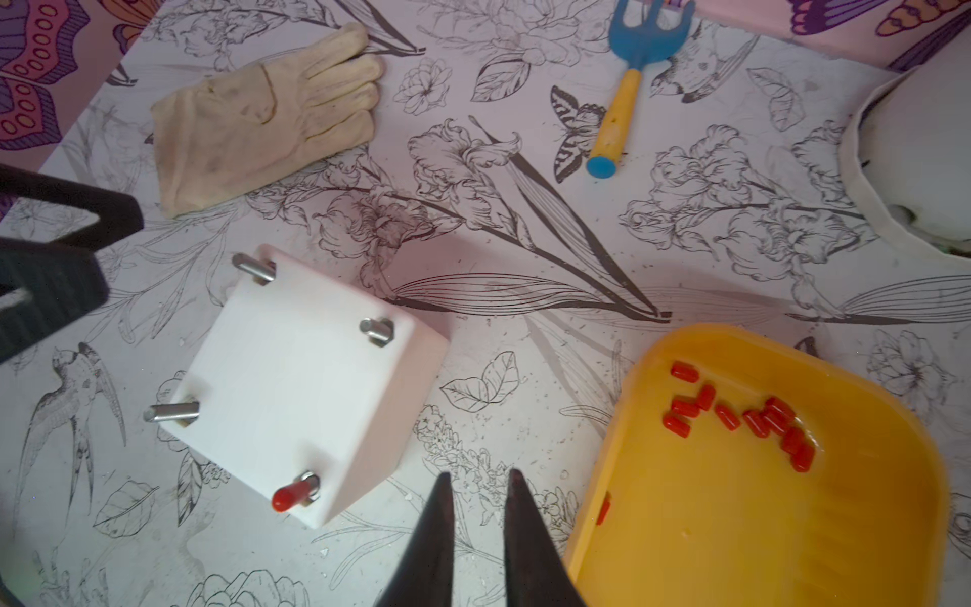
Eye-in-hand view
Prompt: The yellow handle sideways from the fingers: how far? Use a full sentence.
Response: I need to move sideways to line up with the yellow handle, and the move is 11.2 centimetres to the right.

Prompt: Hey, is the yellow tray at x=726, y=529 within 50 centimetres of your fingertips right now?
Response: yes

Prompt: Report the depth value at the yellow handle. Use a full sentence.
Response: The yellow handle is at a depth of 28.7 centimetres.

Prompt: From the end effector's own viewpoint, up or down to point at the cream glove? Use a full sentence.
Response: Going by the hand-eye camera, the hand must shift toward the cream glove up.

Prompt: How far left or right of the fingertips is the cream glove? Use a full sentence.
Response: The side-to-side move that centers the gripper on the cream glove is 24.1 centimetres to the left.

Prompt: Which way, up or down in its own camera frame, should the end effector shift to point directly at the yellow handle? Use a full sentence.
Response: Per the wrist feed, pointing the jaws at the yellow handle needs a move up.

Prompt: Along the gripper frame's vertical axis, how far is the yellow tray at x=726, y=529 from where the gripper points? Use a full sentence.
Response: In the gripper's frame, the vertical correction needed to align with the yellow tray at x=726, y=529 is 15.4 centimetres down.

